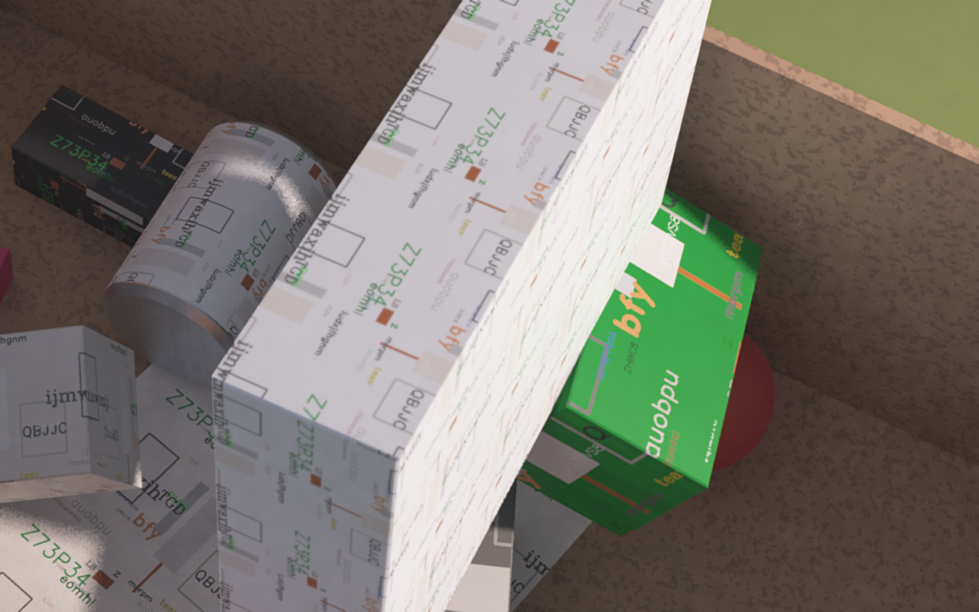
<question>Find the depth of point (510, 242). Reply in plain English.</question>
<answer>621 millimetres, roughly.</answer>
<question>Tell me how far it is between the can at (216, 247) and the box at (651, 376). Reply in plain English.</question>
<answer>Best guess: 219 millimetres.</answer>
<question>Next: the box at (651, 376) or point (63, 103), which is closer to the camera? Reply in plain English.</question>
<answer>Closer: the box at (651, 376)</answer>
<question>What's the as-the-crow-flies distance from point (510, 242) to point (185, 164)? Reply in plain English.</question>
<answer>The distance is about 410 millimetres.</answer>
